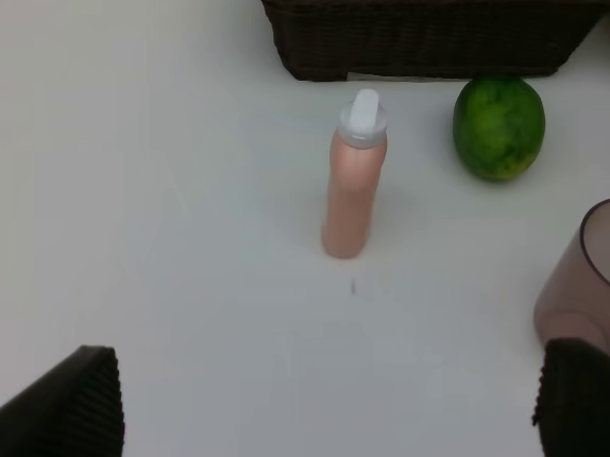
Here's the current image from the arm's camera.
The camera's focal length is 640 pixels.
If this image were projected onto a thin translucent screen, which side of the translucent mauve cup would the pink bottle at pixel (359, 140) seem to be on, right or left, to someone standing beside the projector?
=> left
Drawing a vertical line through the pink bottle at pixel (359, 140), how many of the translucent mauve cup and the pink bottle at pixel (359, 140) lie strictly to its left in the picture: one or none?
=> none
